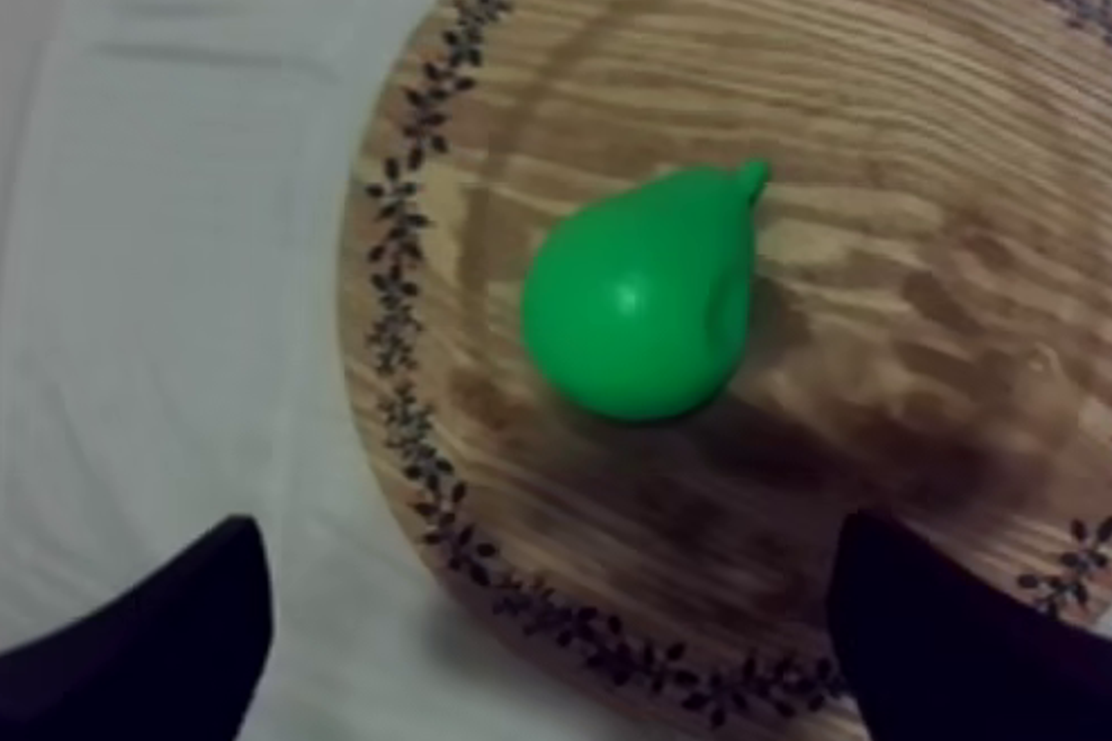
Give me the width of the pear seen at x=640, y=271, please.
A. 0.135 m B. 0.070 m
B

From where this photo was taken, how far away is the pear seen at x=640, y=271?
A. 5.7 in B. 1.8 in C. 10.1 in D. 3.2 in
C

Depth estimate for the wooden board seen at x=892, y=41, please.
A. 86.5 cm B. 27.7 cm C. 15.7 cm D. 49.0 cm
B

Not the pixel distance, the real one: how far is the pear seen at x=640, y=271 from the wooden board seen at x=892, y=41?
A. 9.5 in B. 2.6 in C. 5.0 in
C

